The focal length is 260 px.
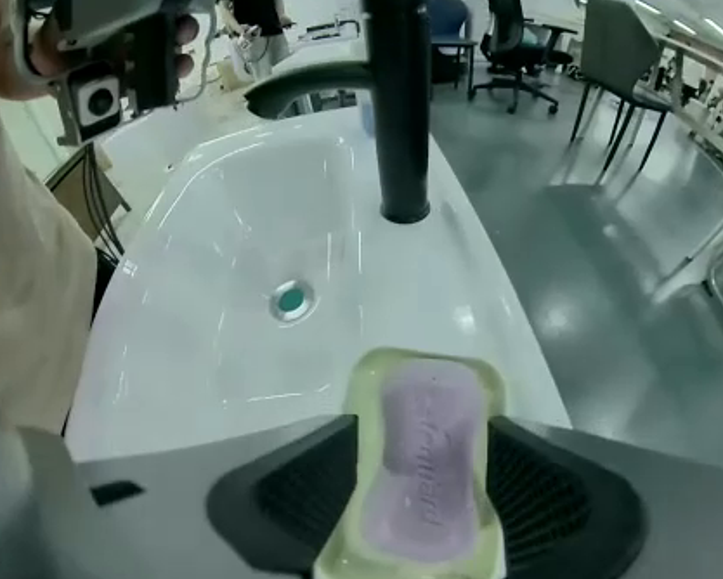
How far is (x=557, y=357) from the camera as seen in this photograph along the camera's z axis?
1.915 feet

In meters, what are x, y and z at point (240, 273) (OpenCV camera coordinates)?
(-0.166, -0.022, 0.354)

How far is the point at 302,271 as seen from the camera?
1.165ft

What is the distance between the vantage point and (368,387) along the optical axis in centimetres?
14.2

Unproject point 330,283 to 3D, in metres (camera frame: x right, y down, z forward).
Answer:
(-0.040, -0.008, 0.336)

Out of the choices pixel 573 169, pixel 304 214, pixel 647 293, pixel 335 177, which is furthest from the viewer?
pixel 573 169

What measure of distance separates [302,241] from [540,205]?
3.325 ft

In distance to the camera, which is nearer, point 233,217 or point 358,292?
point 358,292

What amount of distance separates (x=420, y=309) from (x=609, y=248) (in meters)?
1.058

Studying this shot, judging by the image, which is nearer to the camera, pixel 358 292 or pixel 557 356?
pixel 358 292

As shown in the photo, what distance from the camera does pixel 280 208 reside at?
14.09 inches

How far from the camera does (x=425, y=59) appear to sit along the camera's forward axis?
0.122 meters

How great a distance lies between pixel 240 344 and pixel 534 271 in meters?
0.849

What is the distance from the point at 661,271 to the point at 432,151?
1102mm

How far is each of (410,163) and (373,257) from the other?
0.077m

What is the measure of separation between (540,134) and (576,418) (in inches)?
62.99

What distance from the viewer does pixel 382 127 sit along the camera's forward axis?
0.534 feet

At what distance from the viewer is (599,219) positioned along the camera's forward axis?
79.2cm

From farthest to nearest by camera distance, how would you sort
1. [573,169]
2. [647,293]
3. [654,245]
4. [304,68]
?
[573,169] > [654,245] > [647,293] > [304,68]

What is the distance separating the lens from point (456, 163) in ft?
3.754

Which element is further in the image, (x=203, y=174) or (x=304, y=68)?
(x=203, y=174)

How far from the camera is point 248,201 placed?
0.358 m

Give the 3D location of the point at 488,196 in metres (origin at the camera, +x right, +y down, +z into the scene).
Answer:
(0.520, -0.399, 0.977)
